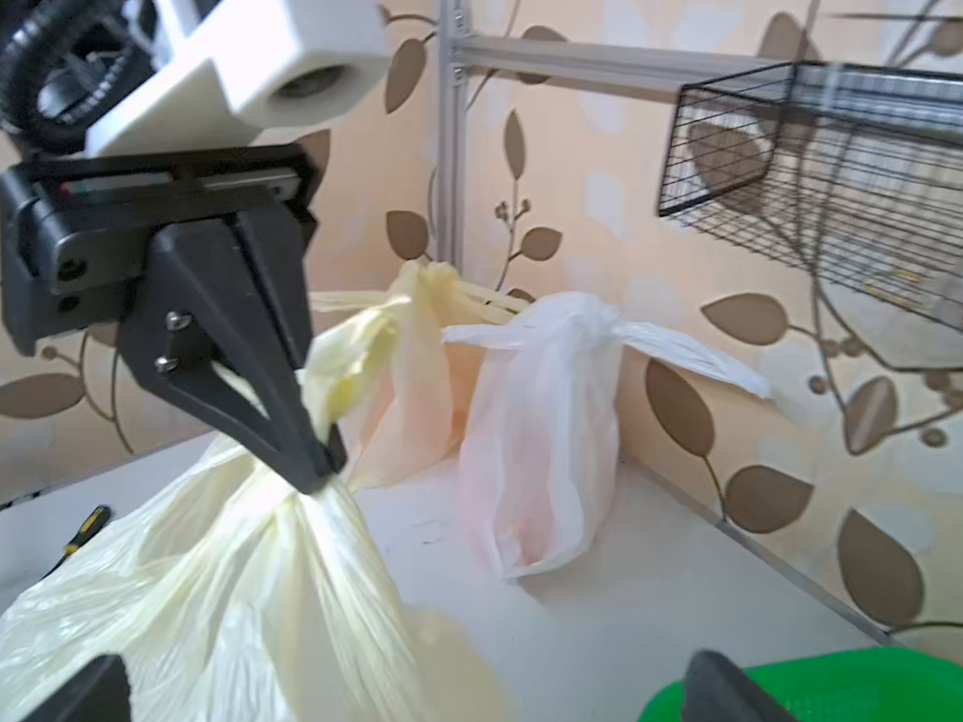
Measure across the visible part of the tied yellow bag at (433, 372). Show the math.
True size ≈ 22.4 cm
Edges: (410, 260), (449, 451)
Apparent size = √((449 − 410)² + (451 − 260)²) = 195 px
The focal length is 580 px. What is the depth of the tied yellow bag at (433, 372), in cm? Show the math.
Distance = focal length × true size / apparent size = 580 × 22.4 / 195 = 66.6 cm
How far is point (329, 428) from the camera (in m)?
0.190
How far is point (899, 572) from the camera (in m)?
0.516
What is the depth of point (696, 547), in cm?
60.8
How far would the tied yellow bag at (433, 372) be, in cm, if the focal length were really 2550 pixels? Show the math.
Distance = focal length × true size / apparent size = 2550 × 22.4 / 195 = 292.9 cm
